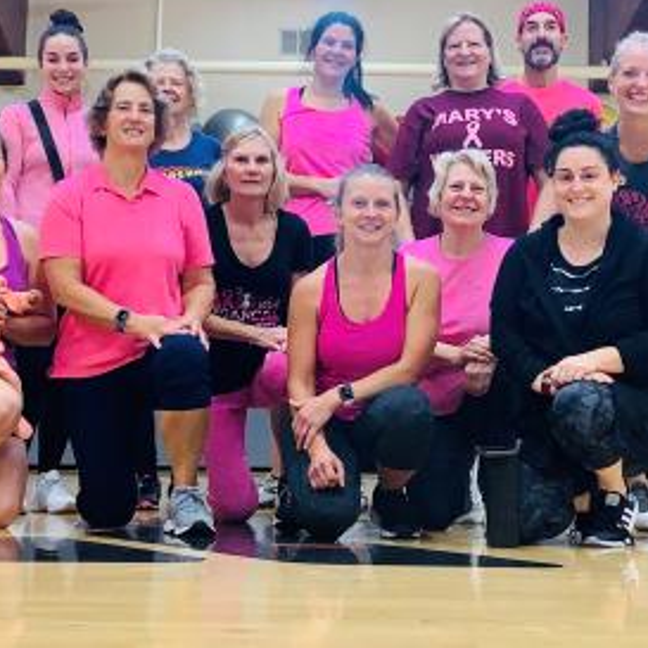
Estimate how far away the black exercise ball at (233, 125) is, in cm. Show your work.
Opposite edges: (205, 133), (248, 112)
Physical span ≈ 25.0 cm
Span in the image = √((248 − 205)² + (133 − 112)²) = 48 px
Focal length ≈ 1350 px
Distance = focal length × physical span ÷ span in the image = 1350 × 25.0 ÷ 48 = 703.1 cm
